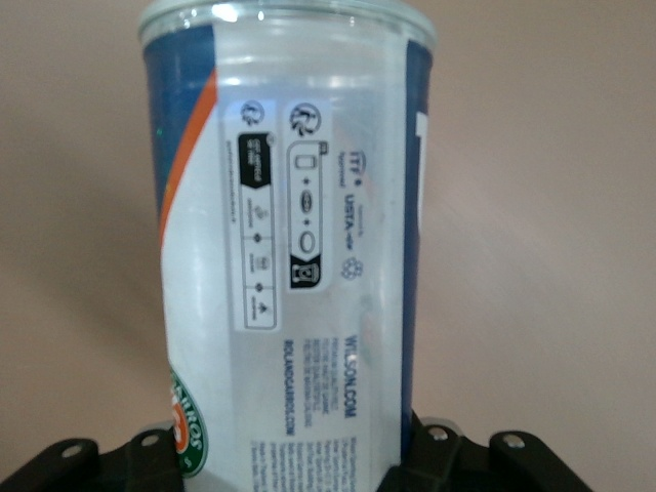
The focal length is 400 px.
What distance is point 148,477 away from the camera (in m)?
0.09

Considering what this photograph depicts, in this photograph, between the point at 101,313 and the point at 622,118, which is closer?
the point at 622,118

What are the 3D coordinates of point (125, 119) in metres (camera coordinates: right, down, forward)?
(-0.159, -0.100, 0.305)

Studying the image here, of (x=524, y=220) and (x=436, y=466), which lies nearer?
(x=436, y=466)

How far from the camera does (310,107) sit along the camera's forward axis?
0.276 feet

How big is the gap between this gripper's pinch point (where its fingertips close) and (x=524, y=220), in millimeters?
201

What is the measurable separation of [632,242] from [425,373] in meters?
0.17

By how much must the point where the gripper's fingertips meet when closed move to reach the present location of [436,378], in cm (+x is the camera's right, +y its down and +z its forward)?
(9.2, 4.1, 13.9)

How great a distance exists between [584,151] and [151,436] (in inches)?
11.62

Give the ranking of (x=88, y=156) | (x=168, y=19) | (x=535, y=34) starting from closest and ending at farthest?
(x=168, y=19), (x=535, y=34), (x=88, y=156)

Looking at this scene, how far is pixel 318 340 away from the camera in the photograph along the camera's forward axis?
0.09 metres

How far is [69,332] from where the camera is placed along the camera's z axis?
34.0cm

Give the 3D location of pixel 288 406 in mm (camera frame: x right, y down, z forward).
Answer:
(-10, 37, 93)

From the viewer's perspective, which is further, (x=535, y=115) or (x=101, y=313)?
(x=101, y=313)

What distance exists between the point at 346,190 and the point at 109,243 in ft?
0.98

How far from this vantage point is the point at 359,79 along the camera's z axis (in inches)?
3.39

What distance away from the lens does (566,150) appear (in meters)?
0.27

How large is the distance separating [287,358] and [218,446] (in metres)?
0.03

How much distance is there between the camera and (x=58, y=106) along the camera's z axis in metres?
0.31

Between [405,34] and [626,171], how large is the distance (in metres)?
0.25

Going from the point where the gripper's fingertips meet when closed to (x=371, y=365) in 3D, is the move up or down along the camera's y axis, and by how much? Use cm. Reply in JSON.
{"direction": "up", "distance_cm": 3.1}

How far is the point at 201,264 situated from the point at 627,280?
0.30 m

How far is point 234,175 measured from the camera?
8.6 cm

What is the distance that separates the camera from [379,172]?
0.09 metres

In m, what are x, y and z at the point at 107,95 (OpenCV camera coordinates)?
(-0.173, -0.118, 0.304)

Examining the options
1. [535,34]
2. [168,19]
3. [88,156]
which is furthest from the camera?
[88,156]

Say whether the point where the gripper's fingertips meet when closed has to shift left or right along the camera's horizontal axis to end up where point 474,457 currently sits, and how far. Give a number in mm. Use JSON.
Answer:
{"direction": "right", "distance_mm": 49}
